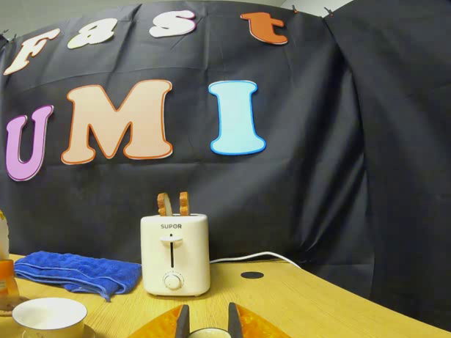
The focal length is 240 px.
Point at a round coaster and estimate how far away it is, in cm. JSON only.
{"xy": [89, 336], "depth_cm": 21.1}
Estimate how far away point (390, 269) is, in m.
0.527
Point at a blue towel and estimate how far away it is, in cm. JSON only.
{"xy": [105, 277], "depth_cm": 44.8}
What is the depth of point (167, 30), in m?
0.769
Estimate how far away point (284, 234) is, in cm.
69.2
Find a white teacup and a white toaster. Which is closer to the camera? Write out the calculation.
White teacup: at (50, 317), depth ~ 19.7 cm
White toaster: at (173, 234), depth ~ 41.6 cm
Comparison: 19.7 < 41.6
Answer: white teacup
